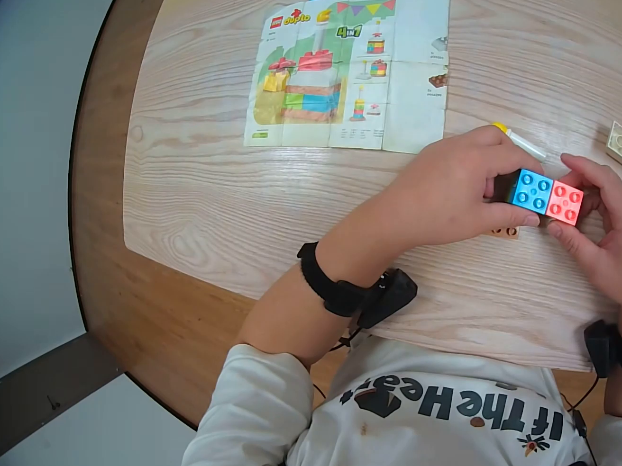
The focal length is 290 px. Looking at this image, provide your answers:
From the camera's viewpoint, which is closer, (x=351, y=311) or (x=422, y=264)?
(x=351, y=311)

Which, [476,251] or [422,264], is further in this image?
[422,264]

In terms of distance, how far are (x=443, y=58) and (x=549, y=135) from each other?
0.13 meters

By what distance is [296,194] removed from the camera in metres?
0.33

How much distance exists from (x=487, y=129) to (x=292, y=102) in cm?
21.3

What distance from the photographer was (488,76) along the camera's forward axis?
0.722ft

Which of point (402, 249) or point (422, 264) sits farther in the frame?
point (422, 264)

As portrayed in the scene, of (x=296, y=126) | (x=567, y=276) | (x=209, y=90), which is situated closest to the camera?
(x=567, y=276)

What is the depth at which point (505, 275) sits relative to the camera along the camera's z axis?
0.801 feet

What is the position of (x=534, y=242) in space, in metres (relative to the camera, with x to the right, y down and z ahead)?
(0.216, 0.007, 0.225)

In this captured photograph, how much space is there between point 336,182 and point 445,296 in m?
0.17

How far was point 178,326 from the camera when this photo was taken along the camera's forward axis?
1695 mm

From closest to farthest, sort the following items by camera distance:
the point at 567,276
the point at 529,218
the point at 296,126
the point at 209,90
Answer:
the point at 529,218
the point at 567,276
the point at 296,126
the point at 209,90

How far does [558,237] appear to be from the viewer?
0.614 ft

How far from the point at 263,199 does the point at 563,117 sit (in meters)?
0.35

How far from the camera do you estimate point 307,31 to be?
0.959 feet

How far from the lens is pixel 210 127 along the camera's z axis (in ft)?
1.23

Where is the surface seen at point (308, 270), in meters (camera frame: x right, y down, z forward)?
(-0.002, 0.033, 0.258)

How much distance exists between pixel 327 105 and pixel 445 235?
0.19 m

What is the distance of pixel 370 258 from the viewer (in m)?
0.22

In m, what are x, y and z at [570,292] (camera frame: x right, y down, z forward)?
(0.269, 0.060, 0.212)

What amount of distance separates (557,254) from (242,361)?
0.34m

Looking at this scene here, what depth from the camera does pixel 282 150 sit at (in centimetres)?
32.9
